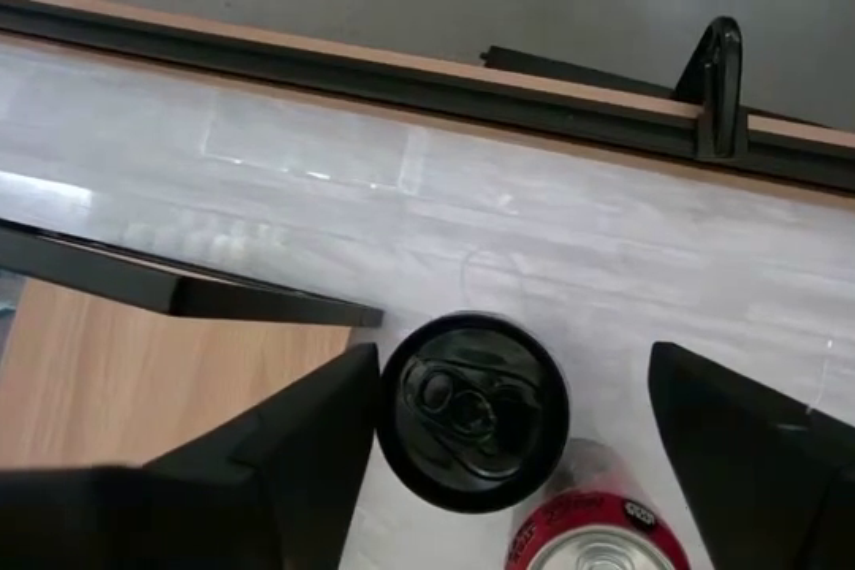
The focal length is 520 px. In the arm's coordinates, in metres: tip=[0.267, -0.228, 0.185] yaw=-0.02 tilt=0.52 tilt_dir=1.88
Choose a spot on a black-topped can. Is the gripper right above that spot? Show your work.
Black-topped can: at (474, 425)
Going straight down, the gripper lands at: (531, 368)
Error right in the image ≈ -0.016 m
Error up in the image ≈ -0.015 m
Image right, in the arm's axes = (cos(yaw), sin(yaw)) = (cos(-0.02), sin(-0.02)) = (1.000, -0.020)
Image up, in the arm's axes = (-sin(yaw), cos(yaw)) = (0.020, 1.000)
Move = error right × image right + error up × image up = -0.016 × (1.000, -0.020) + (-0.015) × (0.020, 1.000) = (-0.016, -0.015) m
New position = tip + move = (0.267, -0.228) + (-0.016, -0.015) = (0.251, -0.243) m
Distance to move = √((-0.016)² + (-0.015)²) = 0.022 m
Lined up (within 0.02 m)? 0.022 ≥ 0.02, so no
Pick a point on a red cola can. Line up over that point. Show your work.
Red cola can: at (592, 528)
Going straight down, the gripper lands at: (531, 368)
Error right in the image ≈ 0.017 m
Error up in the image ≈ -0.054 m
Image right, in the arm's axes = (cos(yaw), sin(yaw)) = (cos(-0.02), sin(-0.02)) = (1.000, -0.020)
Image up, in the arm's axes = (-sin(yaw), cos(yaw)) = (0.020, 1.000)
Move = error right × image right + error up × image up = 0.017 × (1.000, -0.020) + (-0.054) × (0.020, 1.000) = (0.016, -0.054) m
New position = tip + move = (0.267, -0.228) + (0.016, -0.054) = (0.283, -0.282) m
Distance to move = √(0.016² + (-0.054)²) = 0.056 m
Already lined up (within 0.02 m)? 0.056 ≥ 0.02, so no
